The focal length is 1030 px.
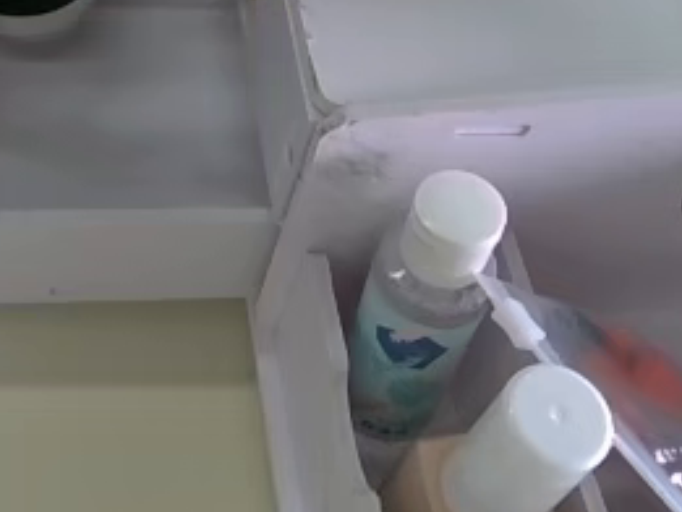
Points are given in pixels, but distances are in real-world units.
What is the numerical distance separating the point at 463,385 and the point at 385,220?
52 millimetres

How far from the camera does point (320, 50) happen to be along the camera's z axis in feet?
0.84

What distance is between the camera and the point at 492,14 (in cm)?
27.7

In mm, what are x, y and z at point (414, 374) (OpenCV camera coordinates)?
(19, 31, 281)

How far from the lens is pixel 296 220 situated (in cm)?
28.1

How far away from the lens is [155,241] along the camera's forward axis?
11.72 inches

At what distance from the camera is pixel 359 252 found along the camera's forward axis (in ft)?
0.97

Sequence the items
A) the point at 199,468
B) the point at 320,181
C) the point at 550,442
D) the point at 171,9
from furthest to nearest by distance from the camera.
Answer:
the point at 171,9 > the point at 199,468 > the point at 320,181 > the point at 550,442

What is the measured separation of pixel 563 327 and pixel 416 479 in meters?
0.05

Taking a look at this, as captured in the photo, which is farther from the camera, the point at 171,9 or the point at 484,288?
the point at 171,9

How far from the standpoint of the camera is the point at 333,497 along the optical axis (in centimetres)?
27.6

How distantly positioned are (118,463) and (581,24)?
0.18 m

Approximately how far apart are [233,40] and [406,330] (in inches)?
6.54

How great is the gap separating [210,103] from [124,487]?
0.466ft

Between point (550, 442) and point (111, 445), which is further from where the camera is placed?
point (111, 445)

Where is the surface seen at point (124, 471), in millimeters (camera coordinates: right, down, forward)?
(-65, 64, 312)

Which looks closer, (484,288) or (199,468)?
(484,288)

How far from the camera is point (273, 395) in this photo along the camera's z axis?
325 millimetres

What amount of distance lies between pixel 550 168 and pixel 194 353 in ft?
0.43

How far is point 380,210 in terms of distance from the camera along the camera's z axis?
11.01 inches

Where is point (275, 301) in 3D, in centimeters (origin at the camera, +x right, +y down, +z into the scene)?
(-2.0, 1.3, 31.5)

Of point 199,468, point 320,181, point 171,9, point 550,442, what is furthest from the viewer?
point 171,9

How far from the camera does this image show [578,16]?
283mm
